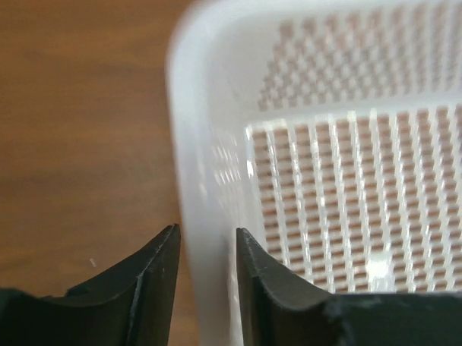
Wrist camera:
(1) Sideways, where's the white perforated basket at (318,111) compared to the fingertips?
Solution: Taken left-right from the claw, the white perforated basket is located 7.9 cm right.
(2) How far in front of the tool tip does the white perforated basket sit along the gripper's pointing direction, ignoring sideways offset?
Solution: The forward offset of the white perforated basket from the gripper's fingertips along the approach axis is 10.5 cm.
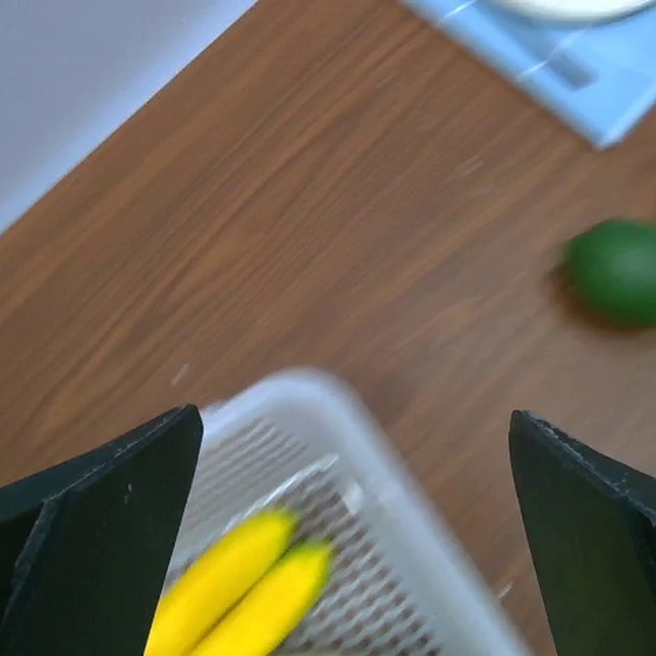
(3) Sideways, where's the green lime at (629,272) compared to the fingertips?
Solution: Taken left-right from the claw, the green lime at (629,272) is located 15.8 cm right.
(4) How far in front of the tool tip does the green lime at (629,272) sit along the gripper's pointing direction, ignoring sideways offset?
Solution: The forward offset of the green lime at (629,272) from the gripper's fingertips along the approach axis is 15.7 cm.
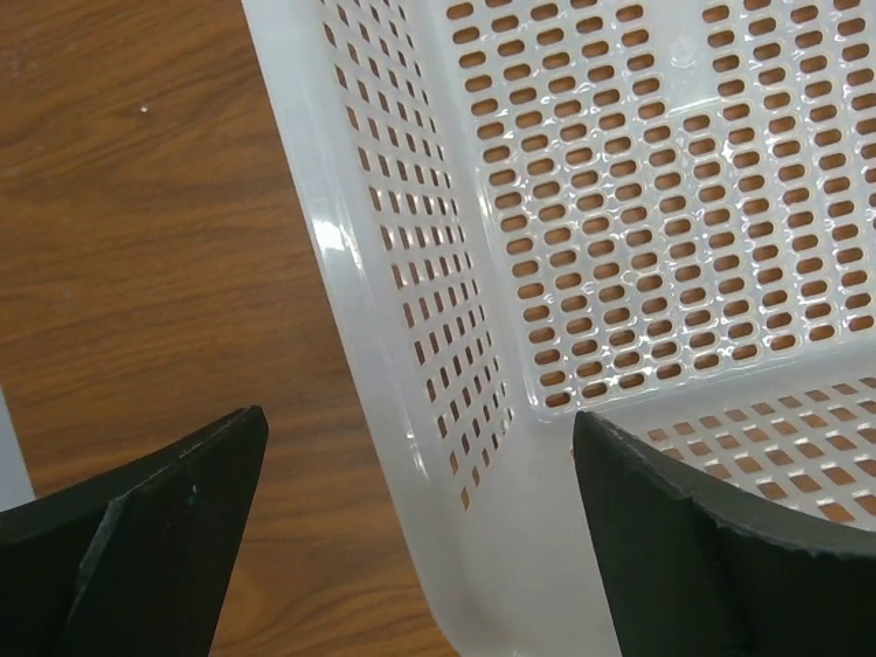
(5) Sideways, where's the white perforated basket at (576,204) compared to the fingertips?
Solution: Taken left-right from the claw, the white perforated basket is located 6.2 cm right.
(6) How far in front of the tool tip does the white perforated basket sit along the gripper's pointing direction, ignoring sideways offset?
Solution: The forward offset of the white perforated basket from the gripper's fingertips along the approach axis is 10.2 cm.
